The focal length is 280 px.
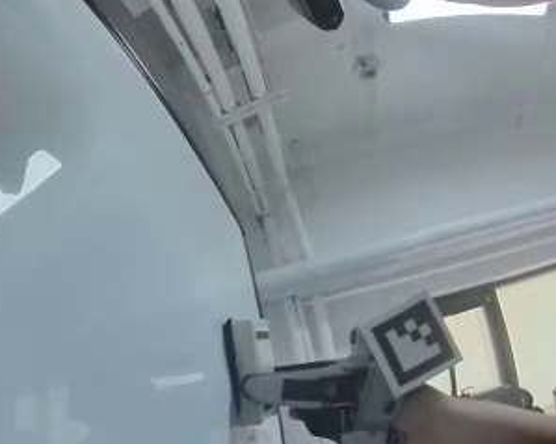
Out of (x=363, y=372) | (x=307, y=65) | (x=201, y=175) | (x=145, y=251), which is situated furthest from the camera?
(x=307, y=65)

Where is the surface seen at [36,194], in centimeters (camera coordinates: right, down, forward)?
(-10.2, -2.0, 9.7)

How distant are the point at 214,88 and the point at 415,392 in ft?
5.071

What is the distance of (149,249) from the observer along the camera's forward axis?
0.616 feet

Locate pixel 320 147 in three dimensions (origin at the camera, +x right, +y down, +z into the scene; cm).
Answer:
(40.2, -68.8, 279.9)

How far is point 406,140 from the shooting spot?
283.0cm

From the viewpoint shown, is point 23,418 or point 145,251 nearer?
point 23,418

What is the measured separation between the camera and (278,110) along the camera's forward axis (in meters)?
2.436

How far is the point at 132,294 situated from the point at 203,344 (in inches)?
4.30

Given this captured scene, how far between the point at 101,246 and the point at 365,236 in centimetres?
227.8

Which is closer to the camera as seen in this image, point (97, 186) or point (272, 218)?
point (97, 186)

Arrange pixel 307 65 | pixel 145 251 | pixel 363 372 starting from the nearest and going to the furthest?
pixel 145 251, pixel 363 372, pixel 307 65

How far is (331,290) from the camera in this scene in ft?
7.019

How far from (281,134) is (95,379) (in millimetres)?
2691

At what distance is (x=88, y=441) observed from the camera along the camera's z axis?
0.235 feet

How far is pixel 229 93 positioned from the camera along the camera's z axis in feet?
4.956

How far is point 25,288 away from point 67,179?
0.230 feet

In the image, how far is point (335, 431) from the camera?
252 millimetres

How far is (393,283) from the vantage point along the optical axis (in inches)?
88.22

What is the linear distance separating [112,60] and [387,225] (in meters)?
2.322

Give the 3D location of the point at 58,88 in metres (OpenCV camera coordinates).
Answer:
(-0.122, -0.093, 0.139)

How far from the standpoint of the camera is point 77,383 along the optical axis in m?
0.081

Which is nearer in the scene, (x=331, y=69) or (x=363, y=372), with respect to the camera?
(x=363, y=372)
